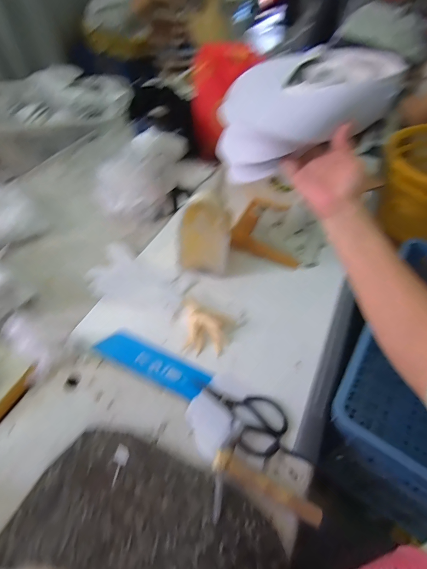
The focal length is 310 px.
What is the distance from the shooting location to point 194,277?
0.726 m

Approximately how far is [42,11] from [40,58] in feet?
0.856

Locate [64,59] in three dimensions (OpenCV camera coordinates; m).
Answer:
(-0.978, -1.483, 2.070)

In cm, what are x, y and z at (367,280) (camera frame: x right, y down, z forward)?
(17.0, -0.4, 34.6)

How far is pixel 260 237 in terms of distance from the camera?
83.2 centimetres

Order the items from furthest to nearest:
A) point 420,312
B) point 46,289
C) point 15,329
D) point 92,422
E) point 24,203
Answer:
point 24,203 → point 46,289 → point 15,329 → point 92,422 → point 420,312

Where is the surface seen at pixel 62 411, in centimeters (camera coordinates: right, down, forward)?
(-26.6, 22.4, 55.3)

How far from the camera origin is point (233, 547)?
0.443 m

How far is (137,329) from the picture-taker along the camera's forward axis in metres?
0.662

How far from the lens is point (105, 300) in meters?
0.682

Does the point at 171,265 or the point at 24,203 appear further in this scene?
the point at 24,203

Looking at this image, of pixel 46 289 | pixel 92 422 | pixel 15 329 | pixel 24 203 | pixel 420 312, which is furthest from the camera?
pixel 24 203

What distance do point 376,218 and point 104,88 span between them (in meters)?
1.466

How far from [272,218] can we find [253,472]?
23.68 inches

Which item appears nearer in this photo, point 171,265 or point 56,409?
point 56,409

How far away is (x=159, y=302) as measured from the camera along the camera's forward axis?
692mm

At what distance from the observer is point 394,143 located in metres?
1.153

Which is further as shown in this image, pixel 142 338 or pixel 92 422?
pixel 142 338

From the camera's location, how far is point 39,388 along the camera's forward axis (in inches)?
22.87

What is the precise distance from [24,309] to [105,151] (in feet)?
1.907

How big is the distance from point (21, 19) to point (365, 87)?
2.312 meters

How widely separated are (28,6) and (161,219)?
6.150 ft

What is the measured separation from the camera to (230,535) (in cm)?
45.1
